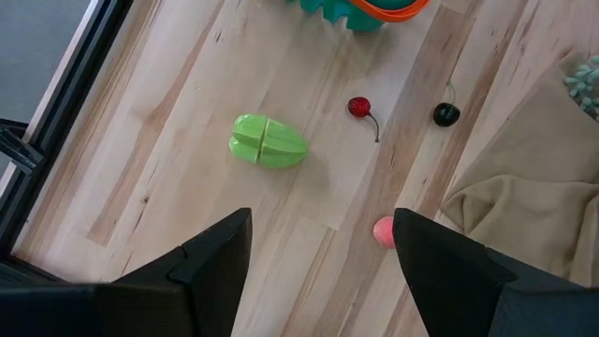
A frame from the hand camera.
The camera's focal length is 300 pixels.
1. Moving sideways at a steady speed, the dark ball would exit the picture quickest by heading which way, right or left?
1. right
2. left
1
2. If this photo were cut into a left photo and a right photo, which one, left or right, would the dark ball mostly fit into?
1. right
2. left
1
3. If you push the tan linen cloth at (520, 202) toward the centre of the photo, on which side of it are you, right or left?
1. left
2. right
2
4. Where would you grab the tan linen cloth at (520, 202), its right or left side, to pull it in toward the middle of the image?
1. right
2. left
2
